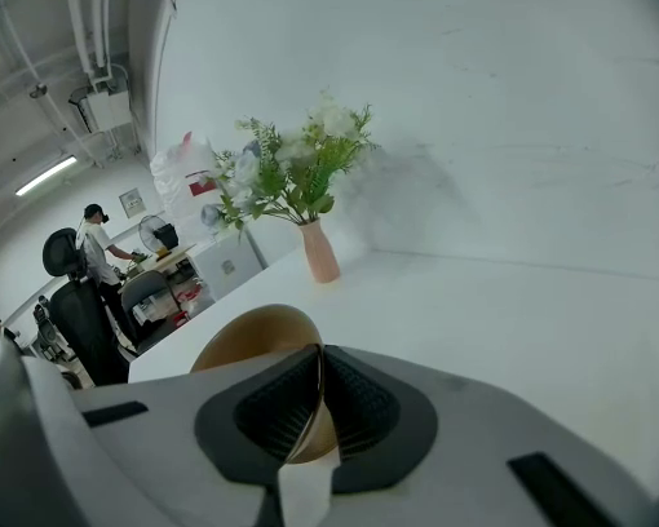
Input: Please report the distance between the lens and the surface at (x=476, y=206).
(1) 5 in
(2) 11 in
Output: (2) 11 in
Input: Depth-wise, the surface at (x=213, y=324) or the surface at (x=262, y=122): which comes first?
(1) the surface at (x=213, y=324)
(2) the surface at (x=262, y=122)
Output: (1) the surface at (x=213, y=324)
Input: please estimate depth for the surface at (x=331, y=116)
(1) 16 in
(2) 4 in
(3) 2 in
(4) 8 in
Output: (4) 8 in
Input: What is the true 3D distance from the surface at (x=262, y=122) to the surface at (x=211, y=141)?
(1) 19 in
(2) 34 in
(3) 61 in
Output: (1) 19 in
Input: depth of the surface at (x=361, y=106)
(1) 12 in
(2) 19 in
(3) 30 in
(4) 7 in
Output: (1) 12 in
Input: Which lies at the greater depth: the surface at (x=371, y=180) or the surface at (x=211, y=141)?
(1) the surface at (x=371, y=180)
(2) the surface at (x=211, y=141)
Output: (2) the surface at (x=211, y=141)
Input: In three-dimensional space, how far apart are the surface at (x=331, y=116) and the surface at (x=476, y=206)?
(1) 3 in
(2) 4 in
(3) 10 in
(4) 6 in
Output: (3) 10 in
